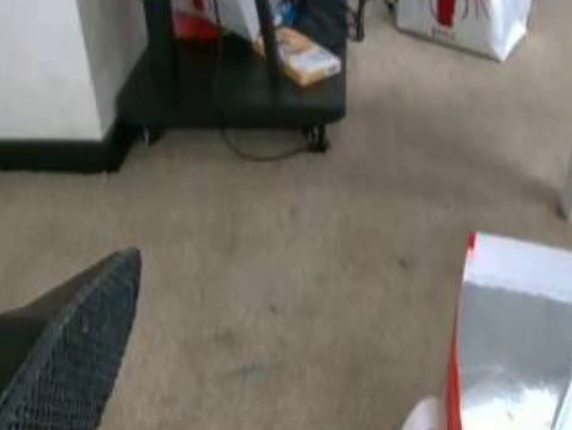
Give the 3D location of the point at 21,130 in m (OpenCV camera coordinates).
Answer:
(-0.457, -0.108, 1.037)

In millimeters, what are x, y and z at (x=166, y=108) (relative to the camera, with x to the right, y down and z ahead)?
(-212, -143, 1061)

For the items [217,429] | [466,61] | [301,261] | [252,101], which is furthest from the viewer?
[466,61]

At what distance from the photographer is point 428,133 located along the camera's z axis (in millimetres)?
1121

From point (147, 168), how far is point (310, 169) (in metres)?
0.294

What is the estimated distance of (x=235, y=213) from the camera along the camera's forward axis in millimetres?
957

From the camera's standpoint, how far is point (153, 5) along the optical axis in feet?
3.411

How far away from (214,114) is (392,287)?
426mm

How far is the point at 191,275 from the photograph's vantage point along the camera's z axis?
33.63 inches

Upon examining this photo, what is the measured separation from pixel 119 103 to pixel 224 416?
56.5 cm

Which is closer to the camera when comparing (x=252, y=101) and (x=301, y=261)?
(x=301, y=261)

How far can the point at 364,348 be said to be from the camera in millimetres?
742

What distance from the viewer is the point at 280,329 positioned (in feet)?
2.531

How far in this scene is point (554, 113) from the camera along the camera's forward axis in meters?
1.170

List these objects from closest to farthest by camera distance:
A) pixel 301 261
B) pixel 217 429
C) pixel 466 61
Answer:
pixel 217 429, pixel 301 261, pixel 466 61

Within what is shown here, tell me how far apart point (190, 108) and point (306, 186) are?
0.786 ft

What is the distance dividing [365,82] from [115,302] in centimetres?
121.6

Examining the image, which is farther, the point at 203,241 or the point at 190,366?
the point at 203,241

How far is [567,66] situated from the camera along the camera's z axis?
1323mm

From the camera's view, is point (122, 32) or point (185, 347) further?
point (122, 32)

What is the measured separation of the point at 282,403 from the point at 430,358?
0.648 ft

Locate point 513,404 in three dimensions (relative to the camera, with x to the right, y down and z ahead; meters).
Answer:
(0.177, 0.110, 0.428)

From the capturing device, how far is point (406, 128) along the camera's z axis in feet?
3.732
